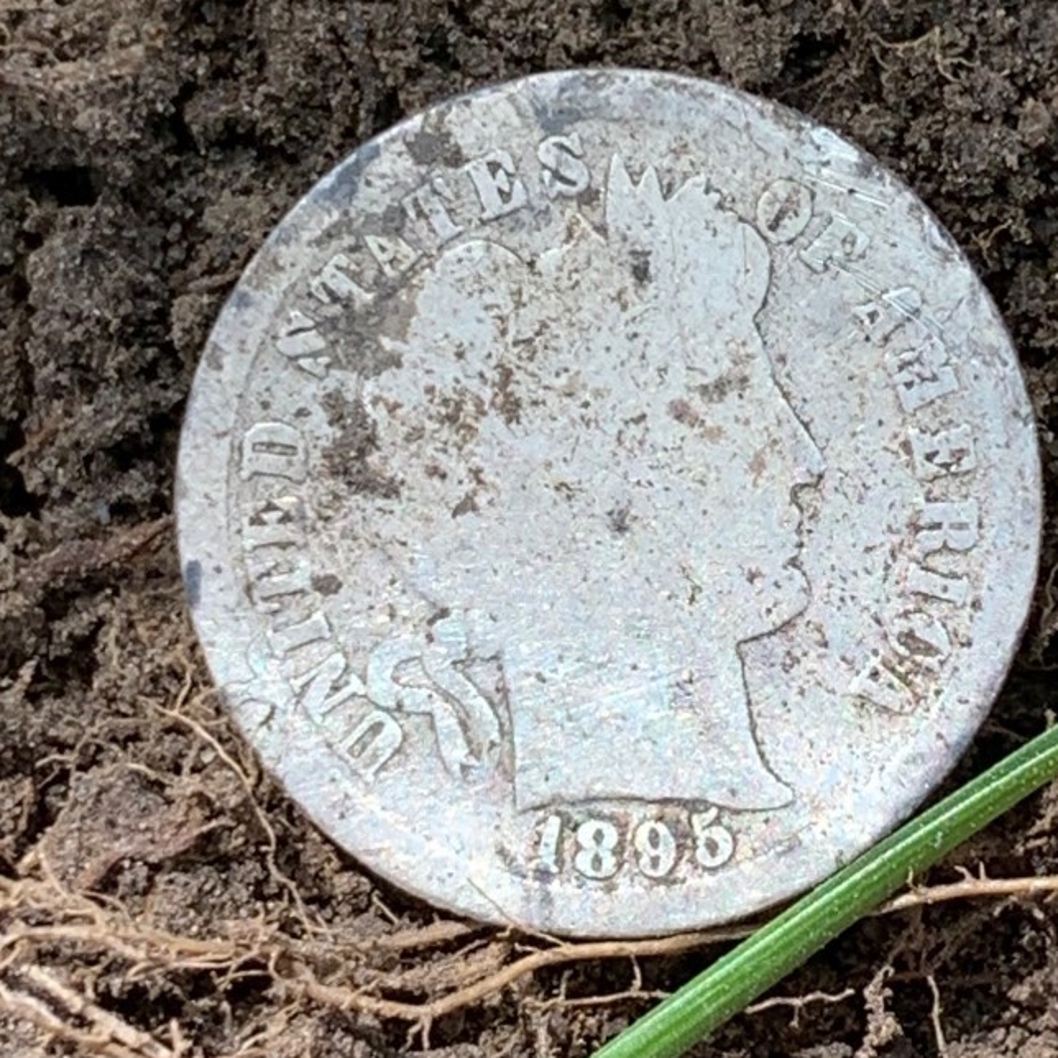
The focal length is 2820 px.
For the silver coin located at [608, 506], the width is 1.8 centimetres.
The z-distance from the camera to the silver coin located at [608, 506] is 5.9 centimetres.
